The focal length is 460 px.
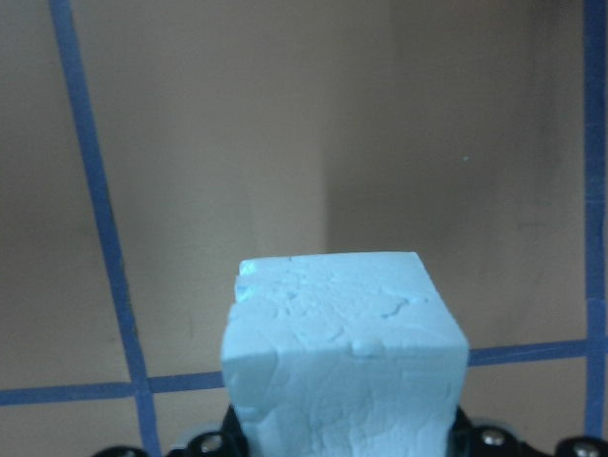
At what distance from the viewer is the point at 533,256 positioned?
0.225 meters

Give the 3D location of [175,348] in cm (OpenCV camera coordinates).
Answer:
(-6.9, 6.4, 24.3)

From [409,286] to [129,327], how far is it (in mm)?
173

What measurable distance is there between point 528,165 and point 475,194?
0.090 ft

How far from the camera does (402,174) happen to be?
8.65 inches

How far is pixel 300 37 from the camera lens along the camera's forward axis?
209 millimetres

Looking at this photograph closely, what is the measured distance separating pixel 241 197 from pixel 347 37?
0.089m

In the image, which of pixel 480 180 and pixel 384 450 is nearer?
pixel 384 450

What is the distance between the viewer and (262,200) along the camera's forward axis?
0.739 ft

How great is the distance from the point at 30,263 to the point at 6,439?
0.364 ft

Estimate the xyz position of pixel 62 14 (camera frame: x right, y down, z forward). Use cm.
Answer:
(-11.2, -10.0, 21.1)

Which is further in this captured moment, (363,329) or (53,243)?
(53,243)

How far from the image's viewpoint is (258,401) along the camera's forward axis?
0.333 feet

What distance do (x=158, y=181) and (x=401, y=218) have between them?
0.122 metres

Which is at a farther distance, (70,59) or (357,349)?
(70,59)

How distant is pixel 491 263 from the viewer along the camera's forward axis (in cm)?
22.7

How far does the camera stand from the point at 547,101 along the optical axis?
21.0cm

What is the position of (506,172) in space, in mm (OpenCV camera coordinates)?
(97, -27, 217)

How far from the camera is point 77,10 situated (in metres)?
0.210

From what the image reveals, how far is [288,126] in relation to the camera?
0.217 m

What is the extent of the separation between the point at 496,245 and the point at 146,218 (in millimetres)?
175
